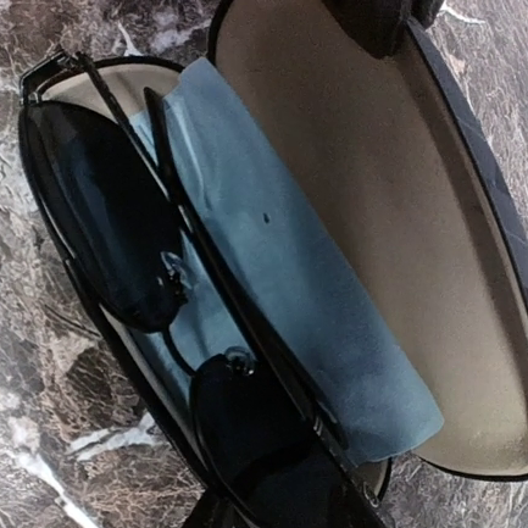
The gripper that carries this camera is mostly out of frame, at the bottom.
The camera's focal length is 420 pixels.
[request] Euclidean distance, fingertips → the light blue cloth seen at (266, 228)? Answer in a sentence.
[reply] The light blue cloth seen at (266, 228) is located 2.9 inches from the end effector's fingertips.
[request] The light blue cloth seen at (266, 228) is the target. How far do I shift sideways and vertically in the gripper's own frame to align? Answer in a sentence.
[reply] To line the gripper up with the light blue cloth seen at (266, 228) in its own frame, it should move 0.1 inches to the left and 2.1 inches up.
